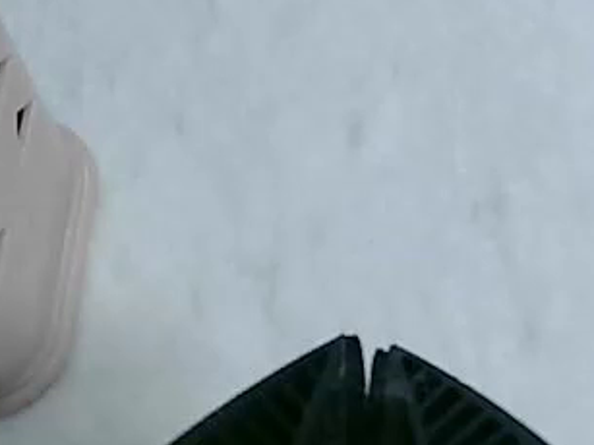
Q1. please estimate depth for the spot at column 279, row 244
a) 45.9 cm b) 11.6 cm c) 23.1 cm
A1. c

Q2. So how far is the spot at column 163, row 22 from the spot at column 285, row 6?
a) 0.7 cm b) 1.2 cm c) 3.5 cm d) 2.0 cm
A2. c

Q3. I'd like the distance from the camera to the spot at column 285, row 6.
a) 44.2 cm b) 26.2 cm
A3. b

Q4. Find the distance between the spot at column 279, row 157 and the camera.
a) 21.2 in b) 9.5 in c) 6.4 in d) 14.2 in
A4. b

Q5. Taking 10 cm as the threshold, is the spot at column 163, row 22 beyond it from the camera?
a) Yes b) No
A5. a

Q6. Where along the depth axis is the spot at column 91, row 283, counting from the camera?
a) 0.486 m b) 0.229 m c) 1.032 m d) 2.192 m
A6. b

